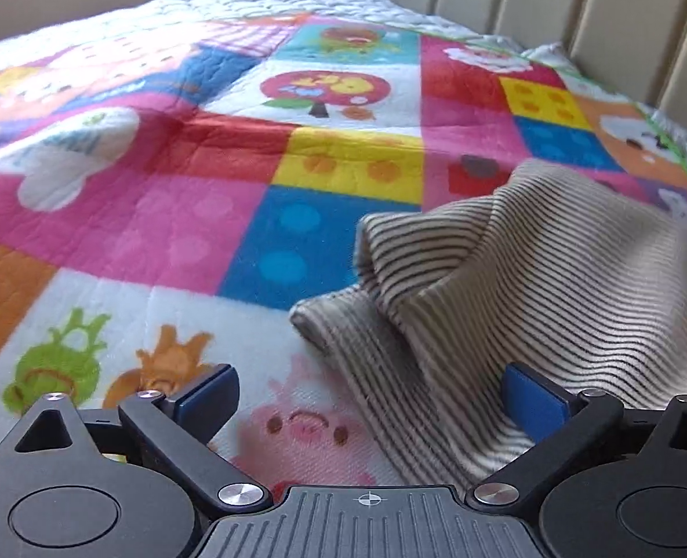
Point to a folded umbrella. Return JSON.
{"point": null}
Need depth of the surface at 218,318 from the camera. Answer in cm. Roughly is fine. Return JSON.
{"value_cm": 19}
Less than 28 cm from the camera: is that where the surface at 246,462 is? Return JSON.
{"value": true}
Figure out whether the surface at 388,243 or the patchwork quilt at 181,228 is nearer the camera. Return JSON.
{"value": "surface at 388,243"}
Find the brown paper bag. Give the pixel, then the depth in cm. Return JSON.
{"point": null, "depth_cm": null}
